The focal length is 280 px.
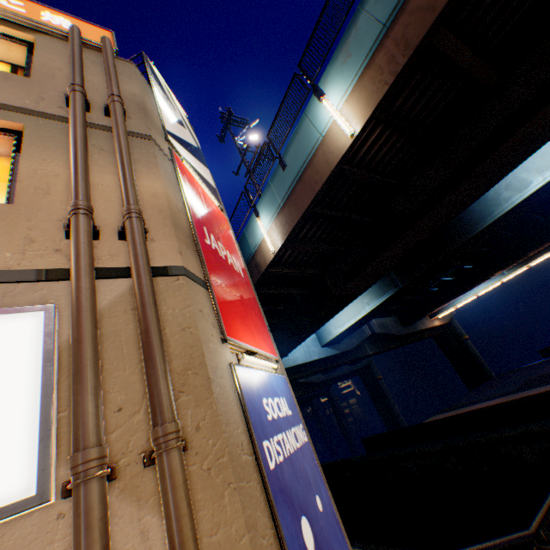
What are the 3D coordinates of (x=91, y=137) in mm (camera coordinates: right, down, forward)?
(-2914, -2177, 4367)

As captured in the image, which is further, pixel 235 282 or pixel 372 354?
pixel 372 354

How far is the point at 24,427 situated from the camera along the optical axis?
6.52 feet

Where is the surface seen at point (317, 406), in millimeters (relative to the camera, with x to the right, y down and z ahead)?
(12095, 37261, 78188)

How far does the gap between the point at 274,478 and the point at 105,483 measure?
194cm

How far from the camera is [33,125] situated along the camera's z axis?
3996mm

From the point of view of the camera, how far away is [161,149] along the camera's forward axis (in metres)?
5.32

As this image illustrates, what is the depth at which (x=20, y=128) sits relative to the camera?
395 centimetres

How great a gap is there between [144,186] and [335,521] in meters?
6.22

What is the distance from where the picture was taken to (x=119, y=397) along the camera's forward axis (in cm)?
254

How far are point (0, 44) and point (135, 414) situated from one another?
7408 mm

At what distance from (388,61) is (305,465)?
344 inches

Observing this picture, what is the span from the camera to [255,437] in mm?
3215

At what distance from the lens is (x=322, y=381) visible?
3947 cm

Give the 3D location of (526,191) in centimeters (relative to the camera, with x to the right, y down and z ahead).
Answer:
(1031, -344, 1128)

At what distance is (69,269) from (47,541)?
2311mm

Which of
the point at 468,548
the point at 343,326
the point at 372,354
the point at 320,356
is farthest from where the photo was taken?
the point at 372,354

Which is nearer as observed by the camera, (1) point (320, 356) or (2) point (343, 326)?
(2) point (343, 326)

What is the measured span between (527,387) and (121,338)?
2469cm

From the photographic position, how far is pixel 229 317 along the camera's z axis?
14.1ft

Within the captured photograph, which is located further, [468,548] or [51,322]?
[468,548]

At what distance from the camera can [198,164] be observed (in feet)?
25.4

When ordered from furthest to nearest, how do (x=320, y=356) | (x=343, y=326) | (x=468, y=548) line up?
(x=320, y=356) → (x=343, y=326) → (x=468, y=548)
